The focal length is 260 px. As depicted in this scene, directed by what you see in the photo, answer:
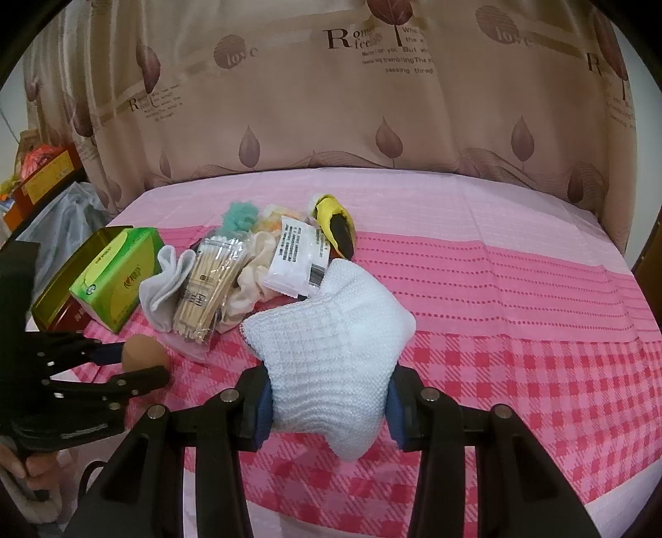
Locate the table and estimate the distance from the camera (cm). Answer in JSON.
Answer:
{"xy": [435, 193], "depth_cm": 36.2}

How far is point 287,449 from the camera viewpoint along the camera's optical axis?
0.140 metres

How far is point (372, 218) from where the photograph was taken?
1.071 feet

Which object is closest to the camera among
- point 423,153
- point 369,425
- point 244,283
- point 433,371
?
point 369,425

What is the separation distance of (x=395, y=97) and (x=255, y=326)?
1.347 feet

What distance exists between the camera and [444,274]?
0.243 m

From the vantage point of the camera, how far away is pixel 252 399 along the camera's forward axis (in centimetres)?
7.6

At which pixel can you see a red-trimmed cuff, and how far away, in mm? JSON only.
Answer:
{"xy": [331, 352], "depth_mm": 101}

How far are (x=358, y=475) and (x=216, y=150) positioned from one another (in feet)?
2.002

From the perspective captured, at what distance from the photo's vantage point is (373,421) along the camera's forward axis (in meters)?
0.093

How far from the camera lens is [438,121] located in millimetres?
333

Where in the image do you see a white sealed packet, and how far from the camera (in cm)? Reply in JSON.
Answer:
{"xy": [296, 255], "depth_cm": 24.1}

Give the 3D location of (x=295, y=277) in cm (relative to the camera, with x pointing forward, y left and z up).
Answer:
(22.7, 3.1, 0.3)

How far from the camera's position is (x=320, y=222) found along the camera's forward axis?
0.265 metres

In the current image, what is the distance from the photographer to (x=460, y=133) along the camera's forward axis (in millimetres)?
346

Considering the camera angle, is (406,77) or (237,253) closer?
(237,253)

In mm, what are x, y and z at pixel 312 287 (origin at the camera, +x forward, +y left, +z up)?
(229, 16, -6)

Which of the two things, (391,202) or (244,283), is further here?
(391,202)

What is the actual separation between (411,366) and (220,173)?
55.9cm

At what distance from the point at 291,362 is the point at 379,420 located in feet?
0.147
